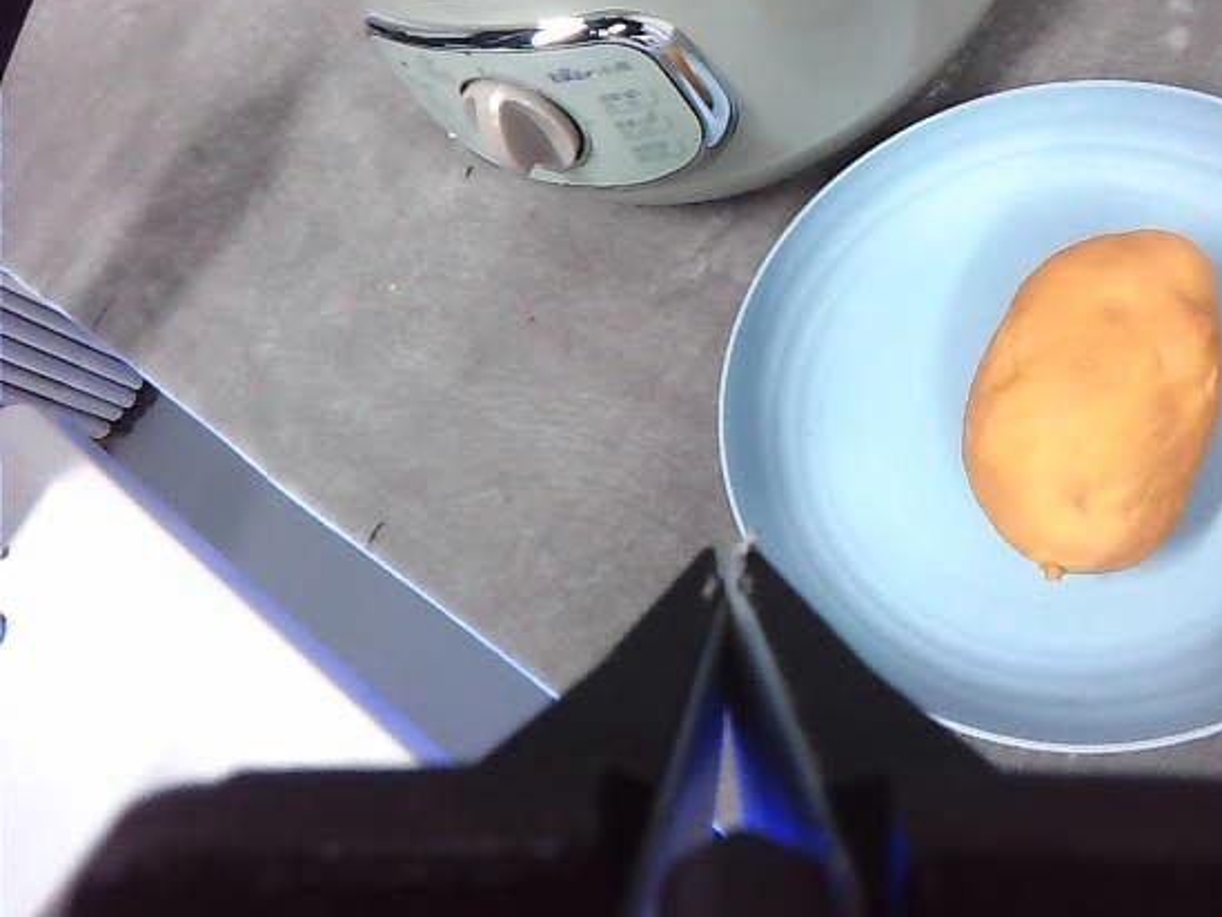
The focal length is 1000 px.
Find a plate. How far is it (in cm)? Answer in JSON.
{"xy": [891, 519], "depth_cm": 31.1}
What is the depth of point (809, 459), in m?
0.325
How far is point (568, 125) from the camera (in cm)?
30.7
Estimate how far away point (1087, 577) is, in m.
0.285
